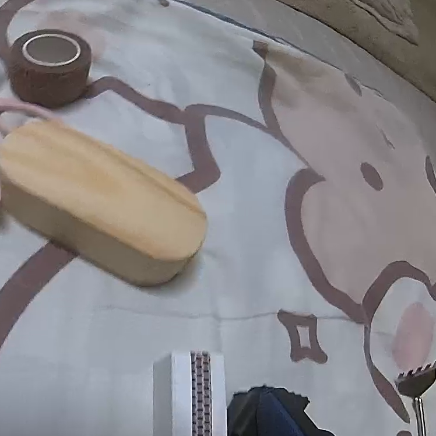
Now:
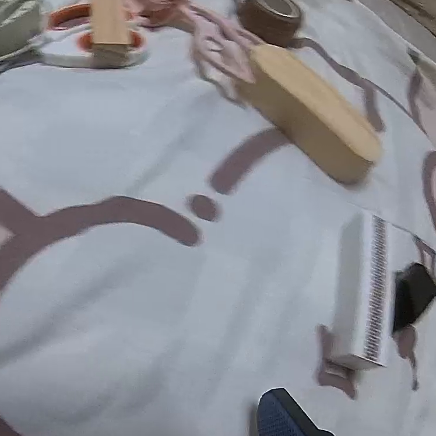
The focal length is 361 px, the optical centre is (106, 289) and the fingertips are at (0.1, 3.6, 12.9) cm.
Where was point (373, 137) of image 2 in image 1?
[192, 209]
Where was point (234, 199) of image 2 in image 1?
out of view
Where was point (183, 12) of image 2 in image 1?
out of view
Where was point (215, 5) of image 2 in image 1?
out of view
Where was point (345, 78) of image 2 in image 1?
[160, 118]
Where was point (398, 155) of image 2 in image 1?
[244, 205]
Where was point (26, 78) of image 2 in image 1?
out of view
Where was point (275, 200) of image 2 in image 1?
[46, 364]
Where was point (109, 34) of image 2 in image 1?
out of view
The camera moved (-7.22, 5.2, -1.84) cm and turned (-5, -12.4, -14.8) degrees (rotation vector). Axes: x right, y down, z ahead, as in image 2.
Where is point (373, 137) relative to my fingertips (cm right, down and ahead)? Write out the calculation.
In image 1: (192, 209)
Lens distortion: too large to triangulate
Depth by eye ~ 13.7 cm
Right of the camera ~ 13.9 cm
Down from the camera ~ -7.9 cm
Offset = (right, down, depth) - fingertips = (13.9, -7.9, 13.7) - (0.1, 3.6, 12.9) = (13.8, -11.5, 0.8) cm
Would the fingertips close on that exact spot? no
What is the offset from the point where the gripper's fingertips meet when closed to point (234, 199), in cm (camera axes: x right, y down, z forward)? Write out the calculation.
In image 1: out of view, so can't triangulate
Depth by eye ~ 14.0 cm
Right of the camera ~ 5.3 cm
Down from the camera ~ -3.7 cm
Offset = (right, down, depth) - fingertips = (5.3, -3.7, 14.0) - (0.1, 3.6, 12.9) = (5.2, -7.3, 1.1) cm
Would the fingertips close on that exact spot? no
